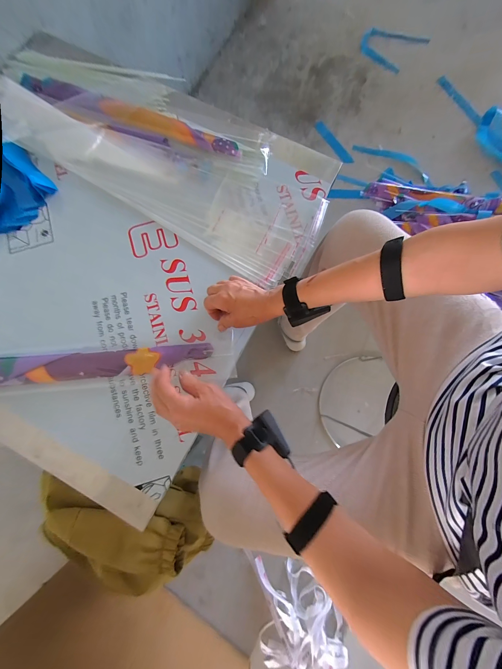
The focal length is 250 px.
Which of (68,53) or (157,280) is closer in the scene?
(157,280)

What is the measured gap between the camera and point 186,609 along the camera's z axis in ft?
2.565

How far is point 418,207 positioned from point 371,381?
1.918 ft

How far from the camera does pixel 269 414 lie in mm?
394

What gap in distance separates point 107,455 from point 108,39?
1.129 meters

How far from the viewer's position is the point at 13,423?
0.442 m

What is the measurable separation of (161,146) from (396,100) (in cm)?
110.1

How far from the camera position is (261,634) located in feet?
2.491

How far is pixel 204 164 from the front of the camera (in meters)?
0.520

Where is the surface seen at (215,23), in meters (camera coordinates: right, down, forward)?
(-0.143, -1.267, 1.037)

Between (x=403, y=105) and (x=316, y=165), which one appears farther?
(x=403, y=105)

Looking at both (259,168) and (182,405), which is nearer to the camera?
(182,405)

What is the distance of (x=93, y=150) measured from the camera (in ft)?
1.742

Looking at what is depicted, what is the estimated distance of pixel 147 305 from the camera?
19.15 inches

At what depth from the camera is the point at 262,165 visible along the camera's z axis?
520mm

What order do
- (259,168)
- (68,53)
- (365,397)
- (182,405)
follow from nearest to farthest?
1. (182,405)
2. (259,168)
3. (68,53)
4. (365,397)

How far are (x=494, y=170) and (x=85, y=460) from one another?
1.543 metres

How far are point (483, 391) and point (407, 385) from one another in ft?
0.429

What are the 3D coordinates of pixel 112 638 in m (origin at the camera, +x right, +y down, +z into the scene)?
(-0.354, 0.780, 0.653)

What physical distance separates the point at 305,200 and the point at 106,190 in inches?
16.24

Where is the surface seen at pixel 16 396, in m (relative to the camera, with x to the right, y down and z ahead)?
(-0.409, 0.108, 0.444)

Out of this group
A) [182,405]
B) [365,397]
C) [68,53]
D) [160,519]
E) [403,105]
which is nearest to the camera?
[182,405]

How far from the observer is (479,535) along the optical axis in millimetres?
202
